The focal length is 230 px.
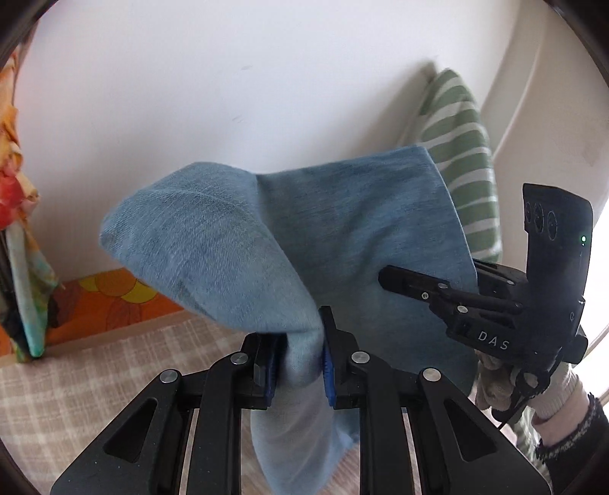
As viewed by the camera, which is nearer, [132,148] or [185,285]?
[185,285]

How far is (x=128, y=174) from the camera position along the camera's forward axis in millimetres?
151

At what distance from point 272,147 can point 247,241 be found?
7.09 inches

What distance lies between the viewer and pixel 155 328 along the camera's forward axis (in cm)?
18.4

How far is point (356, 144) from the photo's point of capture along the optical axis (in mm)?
299

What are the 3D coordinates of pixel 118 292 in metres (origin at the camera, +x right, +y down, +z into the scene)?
(-0.194, 0.042, 0.190)

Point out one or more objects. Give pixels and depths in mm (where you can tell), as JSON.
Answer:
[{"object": "checked bed cover", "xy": [95, 385]}, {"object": "blue denim pants", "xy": [343, 236], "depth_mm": 145}]

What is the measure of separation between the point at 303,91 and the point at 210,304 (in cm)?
21.6

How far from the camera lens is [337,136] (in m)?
0.269

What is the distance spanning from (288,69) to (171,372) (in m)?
0.236

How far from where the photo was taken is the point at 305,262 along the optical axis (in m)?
0.145

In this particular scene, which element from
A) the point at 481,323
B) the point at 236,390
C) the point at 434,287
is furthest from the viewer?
the point at 434,287

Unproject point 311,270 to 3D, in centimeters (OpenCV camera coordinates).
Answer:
(0.6, 1.1, 14.7)

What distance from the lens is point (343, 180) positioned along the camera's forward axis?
0.141 meters

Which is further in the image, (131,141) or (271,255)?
(131,141)

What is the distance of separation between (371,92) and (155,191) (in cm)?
27.6

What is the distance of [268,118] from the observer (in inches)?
7.91

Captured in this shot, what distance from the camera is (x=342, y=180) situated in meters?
0.141
